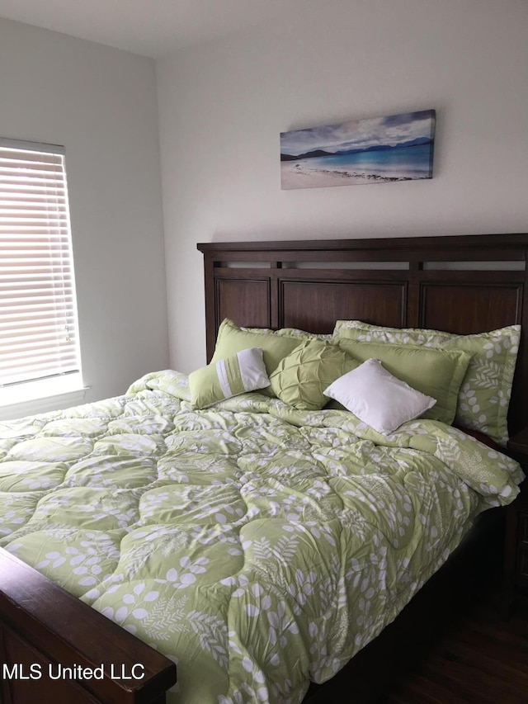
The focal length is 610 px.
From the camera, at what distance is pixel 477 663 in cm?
215

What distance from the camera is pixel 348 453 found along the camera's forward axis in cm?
232

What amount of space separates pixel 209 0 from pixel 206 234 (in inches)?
54.3

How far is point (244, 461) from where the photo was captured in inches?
90.4

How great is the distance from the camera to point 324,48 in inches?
127

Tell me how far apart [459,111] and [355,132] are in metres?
0.53

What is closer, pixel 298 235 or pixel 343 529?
pixel 343 529

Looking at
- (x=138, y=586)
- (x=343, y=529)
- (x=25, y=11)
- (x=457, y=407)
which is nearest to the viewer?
(x=138, y=586)

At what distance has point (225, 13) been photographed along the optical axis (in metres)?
3.27

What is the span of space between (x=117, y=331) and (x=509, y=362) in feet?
8.21

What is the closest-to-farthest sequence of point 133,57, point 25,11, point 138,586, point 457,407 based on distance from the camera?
point 138,586, point 457,407, point 25,11, point 133,57

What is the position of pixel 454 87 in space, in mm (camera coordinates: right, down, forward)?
(874, -1208, 2791)

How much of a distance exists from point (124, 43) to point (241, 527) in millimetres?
3199

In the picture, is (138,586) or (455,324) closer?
(138,586)

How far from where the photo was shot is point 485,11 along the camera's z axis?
8.69 feet

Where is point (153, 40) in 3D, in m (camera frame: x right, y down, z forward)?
(-0.67, -1.88, 3.69)

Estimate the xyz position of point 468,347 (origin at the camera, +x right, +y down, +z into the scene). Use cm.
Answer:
(90, -2, 269)

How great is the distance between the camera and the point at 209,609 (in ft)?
4.58

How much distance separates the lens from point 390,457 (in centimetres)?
229

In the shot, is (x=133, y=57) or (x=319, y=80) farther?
(x=133, y=57)

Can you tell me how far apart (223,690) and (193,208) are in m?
3.26

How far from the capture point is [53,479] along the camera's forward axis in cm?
216

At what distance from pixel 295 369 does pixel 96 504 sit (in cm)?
127
